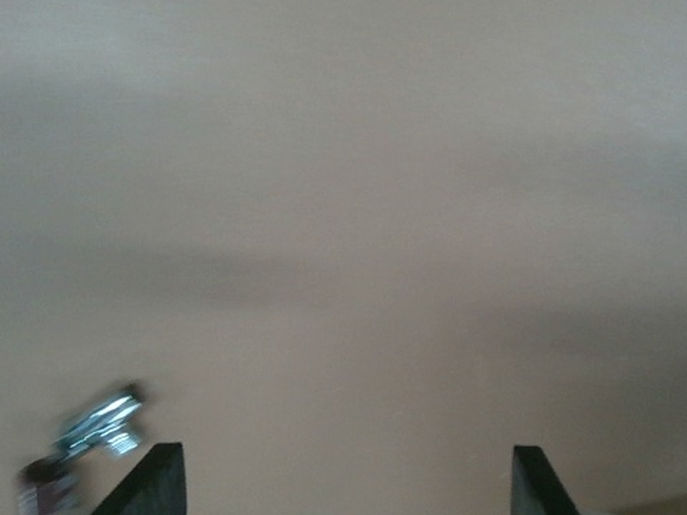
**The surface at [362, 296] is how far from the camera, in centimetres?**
33.5 cm

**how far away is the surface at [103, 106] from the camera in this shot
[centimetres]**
31.9 cm

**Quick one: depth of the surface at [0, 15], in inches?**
12.2 in

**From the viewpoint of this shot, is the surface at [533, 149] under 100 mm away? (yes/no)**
no

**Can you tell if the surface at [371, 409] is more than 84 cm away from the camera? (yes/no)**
no

